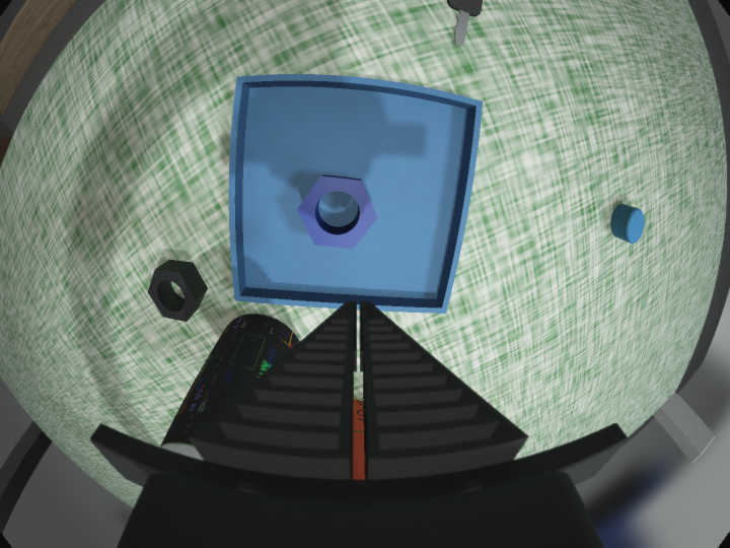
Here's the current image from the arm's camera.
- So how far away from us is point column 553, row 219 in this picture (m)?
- about 0.18 m
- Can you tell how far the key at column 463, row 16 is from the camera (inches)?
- about 5 in
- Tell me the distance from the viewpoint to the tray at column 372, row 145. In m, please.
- about 0.15 m
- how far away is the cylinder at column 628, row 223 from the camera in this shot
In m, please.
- about 0.16 m
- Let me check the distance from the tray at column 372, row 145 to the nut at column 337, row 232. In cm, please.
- about 6 cm
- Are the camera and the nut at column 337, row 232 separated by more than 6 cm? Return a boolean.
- true
